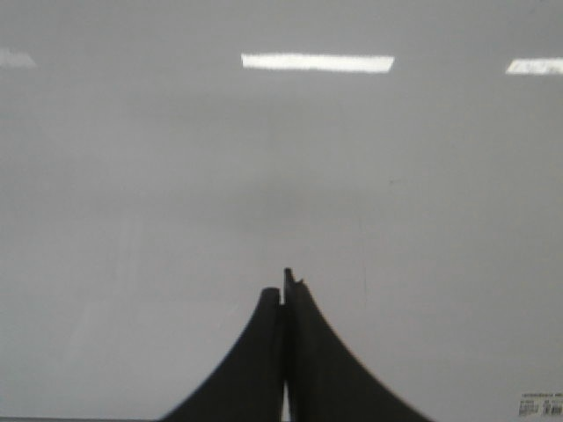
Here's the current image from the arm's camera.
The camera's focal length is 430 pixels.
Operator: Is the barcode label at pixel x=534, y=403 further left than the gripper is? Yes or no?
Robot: no
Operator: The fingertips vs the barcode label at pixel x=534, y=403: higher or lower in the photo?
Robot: higher
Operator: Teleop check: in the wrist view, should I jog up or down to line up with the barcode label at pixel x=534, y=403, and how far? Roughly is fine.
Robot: down by 25 cm
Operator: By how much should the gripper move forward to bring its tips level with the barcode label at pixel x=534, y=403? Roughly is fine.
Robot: 22 cm
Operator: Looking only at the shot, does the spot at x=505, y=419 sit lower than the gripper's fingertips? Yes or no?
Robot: yes
